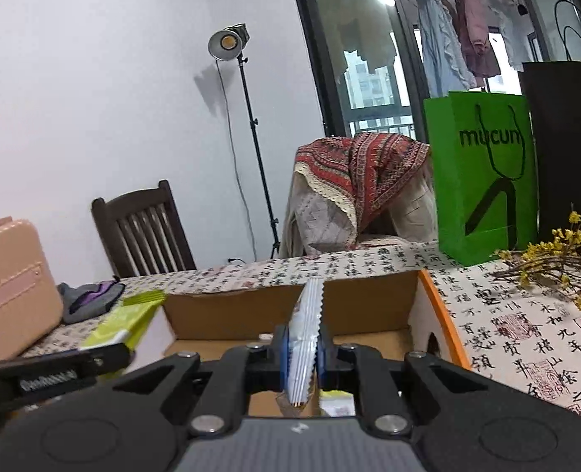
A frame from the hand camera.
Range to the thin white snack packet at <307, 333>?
120mm
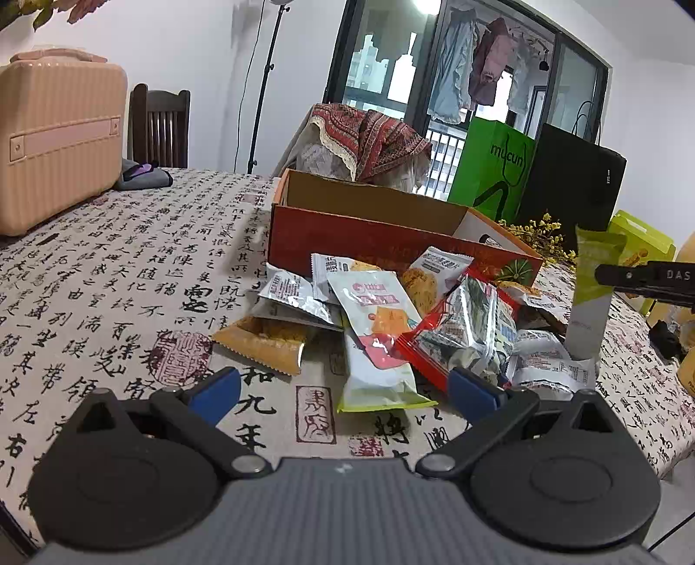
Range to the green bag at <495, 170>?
666mm
